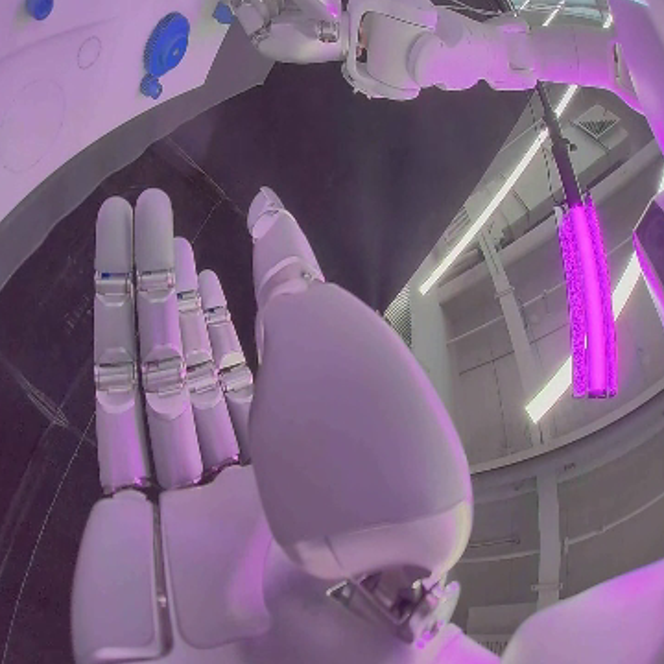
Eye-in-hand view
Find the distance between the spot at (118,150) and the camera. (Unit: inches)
7.8 in.
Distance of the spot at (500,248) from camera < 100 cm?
No.
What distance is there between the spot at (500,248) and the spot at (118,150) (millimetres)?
3607 mm.
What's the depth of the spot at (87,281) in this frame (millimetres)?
468 mm.
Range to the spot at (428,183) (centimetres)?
113.8 cm.
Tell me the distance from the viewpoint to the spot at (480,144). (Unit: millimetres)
1084 mm.
